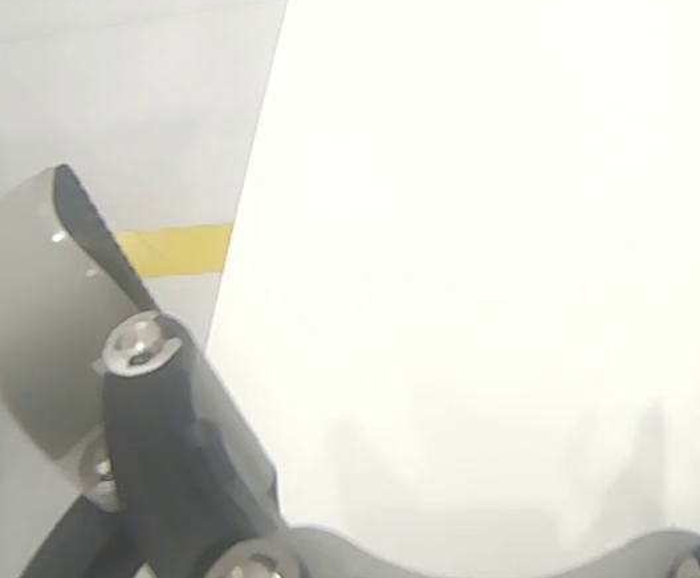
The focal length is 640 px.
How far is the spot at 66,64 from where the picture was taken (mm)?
about 1731 mm
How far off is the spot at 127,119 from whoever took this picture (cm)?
about 156.3 cm
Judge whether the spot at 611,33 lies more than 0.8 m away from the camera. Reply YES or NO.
NO
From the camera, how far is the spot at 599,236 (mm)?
about 288 mm
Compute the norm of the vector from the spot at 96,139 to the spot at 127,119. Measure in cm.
about 8.3 cm
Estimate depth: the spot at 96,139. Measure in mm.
about 1571 mm
